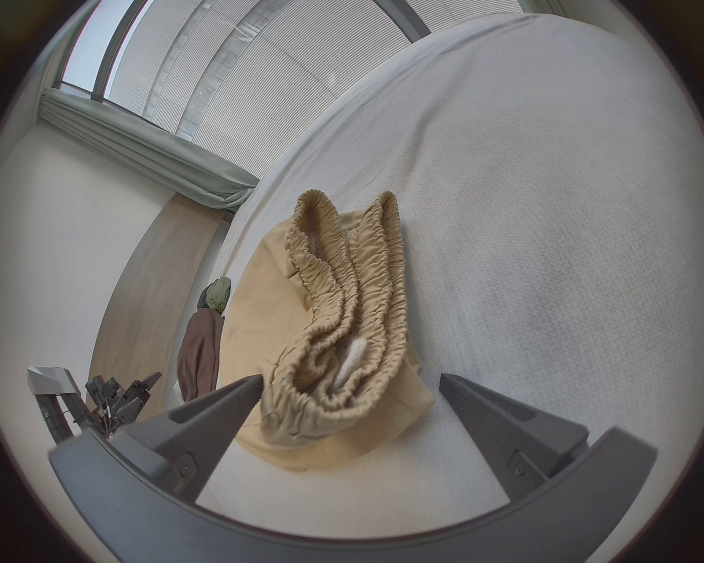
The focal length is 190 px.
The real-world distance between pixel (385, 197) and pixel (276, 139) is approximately 51 inches.
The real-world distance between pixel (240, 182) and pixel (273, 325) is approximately 52 inches.
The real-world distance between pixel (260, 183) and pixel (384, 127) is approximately 43 inches.
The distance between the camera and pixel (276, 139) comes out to 38 inches.
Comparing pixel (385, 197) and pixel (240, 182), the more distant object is pixel (240, 182).
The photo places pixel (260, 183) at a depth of 41 inches.
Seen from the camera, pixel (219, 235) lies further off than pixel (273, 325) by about 38 inches.
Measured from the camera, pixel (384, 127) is 9 inches away.
